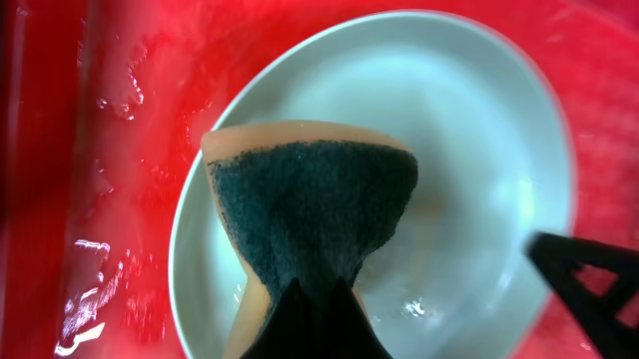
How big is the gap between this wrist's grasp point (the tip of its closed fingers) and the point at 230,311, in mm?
57

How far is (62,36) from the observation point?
0.10m

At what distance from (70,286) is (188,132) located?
0.229 feet

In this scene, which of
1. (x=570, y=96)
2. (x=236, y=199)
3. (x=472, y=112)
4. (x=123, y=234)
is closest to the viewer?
(x=236, y=199)

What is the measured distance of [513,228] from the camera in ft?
0.58

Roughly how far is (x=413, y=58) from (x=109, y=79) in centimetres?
11.4

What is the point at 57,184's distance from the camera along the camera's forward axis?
106 mm

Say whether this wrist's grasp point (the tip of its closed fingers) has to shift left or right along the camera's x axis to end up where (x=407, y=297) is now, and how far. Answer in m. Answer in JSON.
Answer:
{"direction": "right", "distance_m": 0.046}

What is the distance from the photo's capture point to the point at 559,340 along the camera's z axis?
0.711 feet

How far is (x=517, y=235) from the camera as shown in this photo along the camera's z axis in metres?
0.18

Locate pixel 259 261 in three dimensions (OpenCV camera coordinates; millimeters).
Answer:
(-18, 23, 93)

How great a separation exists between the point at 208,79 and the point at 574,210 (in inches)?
8.60

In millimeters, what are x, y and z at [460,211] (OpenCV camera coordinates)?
(72, 16, 165)

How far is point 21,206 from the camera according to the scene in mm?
102

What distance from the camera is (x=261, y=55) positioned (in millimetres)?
120

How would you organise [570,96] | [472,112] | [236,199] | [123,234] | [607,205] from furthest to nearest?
[607,205]
[570,96]
[472,112]
[123,234]
[236,199]

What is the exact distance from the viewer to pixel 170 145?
0.381 ft

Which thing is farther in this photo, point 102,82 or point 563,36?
point 563,36

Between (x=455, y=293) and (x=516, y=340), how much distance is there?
42mm

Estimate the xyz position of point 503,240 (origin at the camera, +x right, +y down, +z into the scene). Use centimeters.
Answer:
(10.1, 3.4, 17.8)

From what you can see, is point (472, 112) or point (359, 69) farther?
point (472, 112)

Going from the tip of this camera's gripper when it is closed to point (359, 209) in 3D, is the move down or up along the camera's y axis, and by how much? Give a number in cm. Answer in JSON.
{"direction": "up", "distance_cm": 2.5}

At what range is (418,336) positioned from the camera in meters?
0.17

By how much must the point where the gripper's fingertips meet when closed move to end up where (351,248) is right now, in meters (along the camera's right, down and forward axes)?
(0.010, -0.014, -0.002)

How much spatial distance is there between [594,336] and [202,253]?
0.572 feet

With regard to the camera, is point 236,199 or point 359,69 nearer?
point 236,199

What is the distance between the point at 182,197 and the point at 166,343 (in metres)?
0.06
